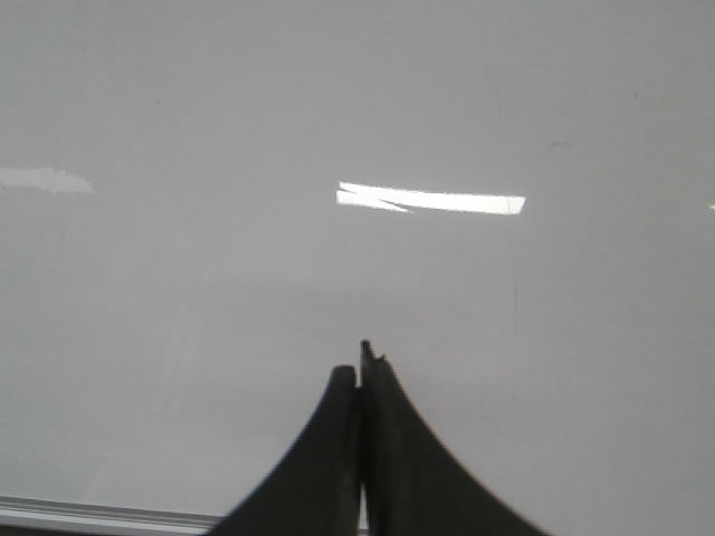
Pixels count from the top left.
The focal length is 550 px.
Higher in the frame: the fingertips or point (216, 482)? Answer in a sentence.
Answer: The fingertips are higher in the frame.
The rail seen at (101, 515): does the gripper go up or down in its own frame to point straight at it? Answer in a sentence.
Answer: To aim directly at the rail seen at (101, 515), the end effector must shift, in its own frame, down.
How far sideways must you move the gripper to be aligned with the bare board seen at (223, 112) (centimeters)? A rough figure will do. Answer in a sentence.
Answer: Relative to the jaws, the side-to-side position of the bare board seen at (223, 112) is 8 centimeters left.
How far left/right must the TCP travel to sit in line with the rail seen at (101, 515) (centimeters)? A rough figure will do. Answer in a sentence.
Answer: Laterally, the rail seen at (101, 515) lies away from the gripper tips by 16 centimeters left.
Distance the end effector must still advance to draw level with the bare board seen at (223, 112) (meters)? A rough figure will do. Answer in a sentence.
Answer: Projected onto the approach axis, the distance from the fingertips to the bare board seen at (223, 112) comes to 0.24 meters.
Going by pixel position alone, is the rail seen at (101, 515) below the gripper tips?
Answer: Yes.
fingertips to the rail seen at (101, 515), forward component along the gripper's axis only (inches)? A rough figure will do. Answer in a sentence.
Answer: In the pointing direction, the distance still to close between the jaws and the rail seen at (101, 515) is 6 inches.
